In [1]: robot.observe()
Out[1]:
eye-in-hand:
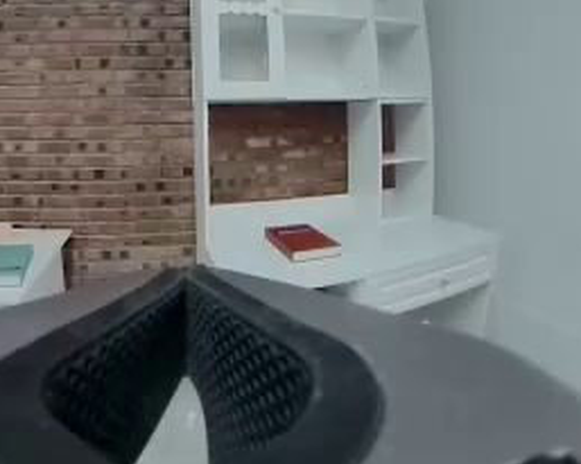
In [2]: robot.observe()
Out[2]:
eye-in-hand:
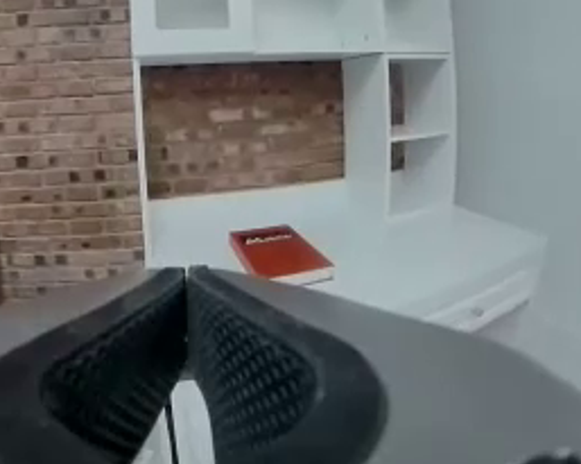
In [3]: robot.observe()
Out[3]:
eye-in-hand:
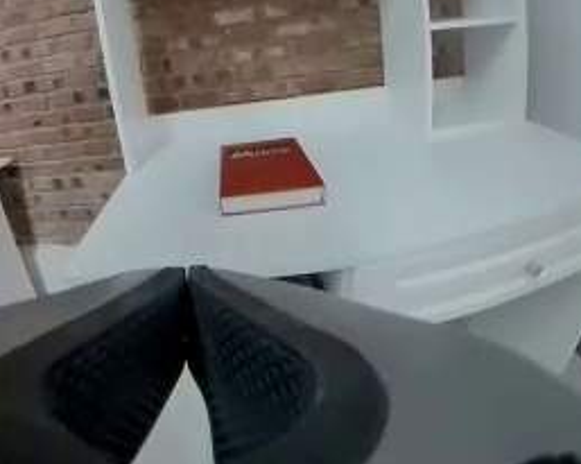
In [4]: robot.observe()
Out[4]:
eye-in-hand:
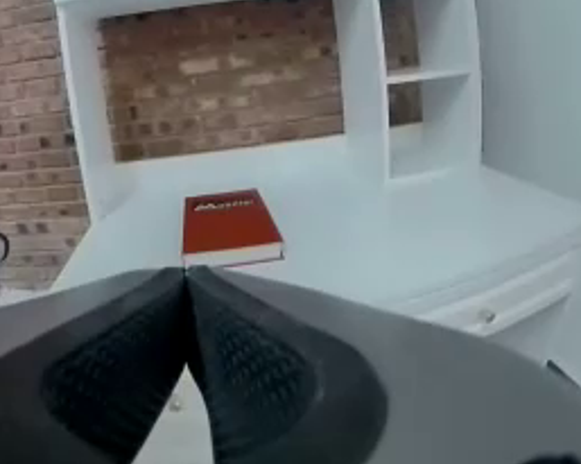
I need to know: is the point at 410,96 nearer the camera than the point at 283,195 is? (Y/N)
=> N
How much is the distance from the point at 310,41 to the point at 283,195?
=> Around 493 mm
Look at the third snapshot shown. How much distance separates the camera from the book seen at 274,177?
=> Around 608 mm
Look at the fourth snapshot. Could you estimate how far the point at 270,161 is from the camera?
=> Around 993 mm
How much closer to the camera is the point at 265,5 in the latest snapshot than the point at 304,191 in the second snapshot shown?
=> 355 mm
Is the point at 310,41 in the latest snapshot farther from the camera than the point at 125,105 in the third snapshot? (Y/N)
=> Y
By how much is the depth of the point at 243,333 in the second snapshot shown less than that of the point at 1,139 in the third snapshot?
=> 796 mm
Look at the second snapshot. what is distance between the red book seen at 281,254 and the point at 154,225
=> Around 417 mm
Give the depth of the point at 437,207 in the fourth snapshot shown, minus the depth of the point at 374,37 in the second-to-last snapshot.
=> -178 mm
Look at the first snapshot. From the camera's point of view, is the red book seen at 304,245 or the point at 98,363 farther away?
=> The red book seen at 304,245
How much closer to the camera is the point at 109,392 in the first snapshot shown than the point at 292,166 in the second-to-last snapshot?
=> 569 mm
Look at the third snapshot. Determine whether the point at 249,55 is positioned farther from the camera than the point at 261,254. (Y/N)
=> Y
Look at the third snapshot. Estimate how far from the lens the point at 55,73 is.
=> Around 806 mm
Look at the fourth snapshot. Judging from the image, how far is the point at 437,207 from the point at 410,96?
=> Around 483 mm
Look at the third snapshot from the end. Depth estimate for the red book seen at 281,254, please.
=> Around 843 mm
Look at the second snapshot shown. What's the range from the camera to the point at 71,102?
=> Around 866 mm
